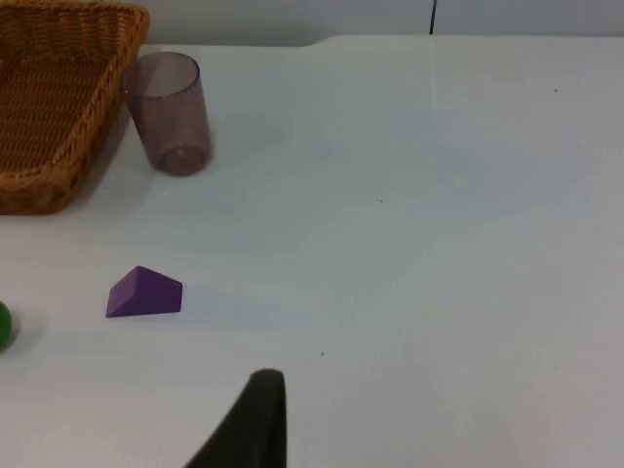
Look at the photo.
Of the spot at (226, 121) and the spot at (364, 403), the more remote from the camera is the spot at (226, 121).
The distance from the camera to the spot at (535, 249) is 50.9 centimetres.
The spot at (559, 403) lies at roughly 41.9 centimetres from the camera.
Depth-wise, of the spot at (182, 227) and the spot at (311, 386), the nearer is the spot at (311, 386).
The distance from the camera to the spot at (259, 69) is 69.4 centimetres.
